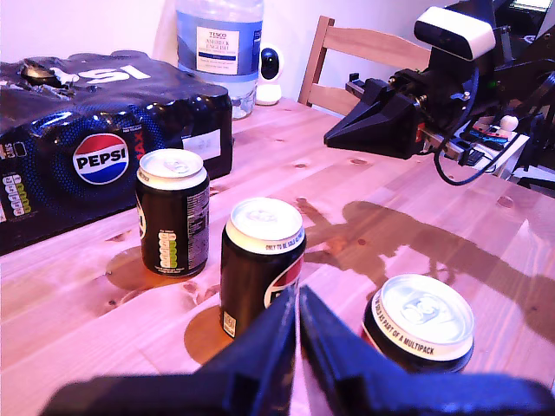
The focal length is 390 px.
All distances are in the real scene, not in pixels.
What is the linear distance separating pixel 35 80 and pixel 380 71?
1161mm

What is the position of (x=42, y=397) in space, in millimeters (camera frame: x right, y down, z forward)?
(-169, 130, 276)

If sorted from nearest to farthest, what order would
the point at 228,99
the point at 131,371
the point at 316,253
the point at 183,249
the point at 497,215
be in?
the point at 131,371
the point at 183,249
the point at 316,253
the point at 228,99
the point at 497,215

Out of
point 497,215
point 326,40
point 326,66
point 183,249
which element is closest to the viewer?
point 183,249

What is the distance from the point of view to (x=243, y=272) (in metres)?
0.286

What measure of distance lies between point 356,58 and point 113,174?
39.55 inches

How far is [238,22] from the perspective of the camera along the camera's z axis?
2.158ft

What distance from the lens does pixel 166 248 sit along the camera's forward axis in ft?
1.204

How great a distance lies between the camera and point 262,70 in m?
0.821

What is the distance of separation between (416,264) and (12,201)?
42.3 centimetres

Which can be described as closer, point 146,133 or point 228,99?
point 146,133

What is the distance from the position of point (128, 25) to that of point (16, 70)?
0.226 metres

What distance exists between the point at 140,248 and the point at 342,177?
337mm

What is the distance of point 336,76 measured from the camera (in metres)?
1.188

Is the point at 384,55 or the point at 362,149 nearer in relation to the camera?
the point at 362,149

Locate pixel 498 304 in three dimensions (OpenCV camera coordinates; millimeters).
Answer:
(224, 96, 412)

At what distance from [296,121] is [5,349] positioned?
0.621 m

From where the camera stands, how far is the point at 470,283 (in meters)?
0.435

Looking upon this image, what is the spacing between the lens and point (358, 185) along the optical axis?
59.9 centimetres

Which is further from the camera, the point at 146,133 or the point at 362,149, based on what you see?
the point at 146,133

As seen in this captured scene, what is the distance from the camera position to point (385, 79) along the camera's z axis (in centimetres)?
144.0

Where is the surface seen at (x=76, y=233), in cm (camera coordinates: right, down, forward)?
(-22.4, 2.2, 42.8)

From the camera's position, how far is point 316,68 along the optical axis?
959mm
